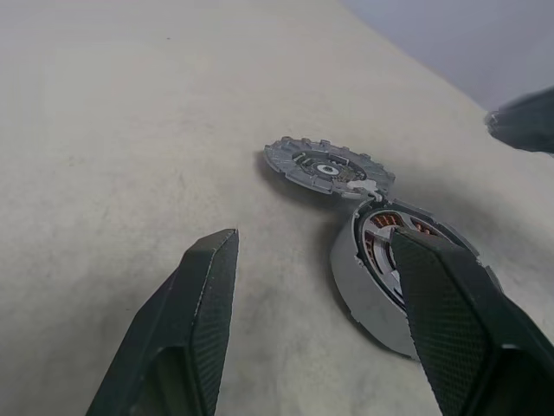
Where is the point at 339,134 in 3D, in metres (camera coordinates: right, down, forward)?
(0.057, -0.068, 0.311)

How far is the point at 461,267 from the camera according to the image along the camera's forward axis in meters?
0.072

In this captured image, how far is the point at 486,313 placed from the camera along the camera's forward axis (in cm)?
6.1

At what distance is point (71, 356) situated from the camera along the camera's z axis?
0.117 meters

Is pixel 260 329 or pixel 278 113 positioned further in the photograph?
pixel 278 113

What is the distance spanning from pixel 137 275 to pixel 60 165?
0.078 m

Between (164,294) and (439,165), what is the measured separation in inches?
13.32

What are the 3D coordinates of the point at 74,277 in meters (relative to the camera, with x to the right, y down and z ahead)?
(-0.081, 0.028, 0.137)

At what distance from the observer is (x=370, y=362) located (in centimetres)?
15.8

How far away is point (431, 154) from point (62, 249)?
1.106 feet

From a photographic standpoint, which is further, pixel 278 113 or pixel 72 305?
pixel 278 113

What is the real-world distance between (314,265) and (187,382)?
131mm

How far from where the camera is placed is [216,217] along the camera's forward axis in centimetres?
18.6

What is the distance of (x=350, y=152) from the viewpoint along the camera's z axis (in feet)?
0.815

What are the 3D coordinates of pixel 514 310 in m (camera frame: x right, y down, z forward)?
(0.044, 0.019, 0.062)

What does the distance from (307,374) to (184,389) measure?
94 millimetres

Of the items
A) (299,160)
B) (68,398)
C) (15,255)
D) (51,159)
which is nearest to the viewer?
(68,398)

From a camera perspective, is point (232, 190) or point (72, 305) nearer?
point (72, 305)

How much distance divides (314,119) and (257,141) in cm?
8.4

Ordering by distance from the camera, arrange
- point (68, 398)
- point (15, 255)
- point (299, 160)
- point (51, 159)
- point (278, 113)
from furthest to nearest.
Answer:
point (278, 113), point (299, 160), point (51, 159), point (15, 255), point (68, 398)

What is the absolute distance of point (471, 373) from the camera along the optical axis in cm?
6.3

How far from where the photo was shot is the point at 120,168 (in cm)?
18.8

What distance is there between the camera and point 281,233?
0.640 feet
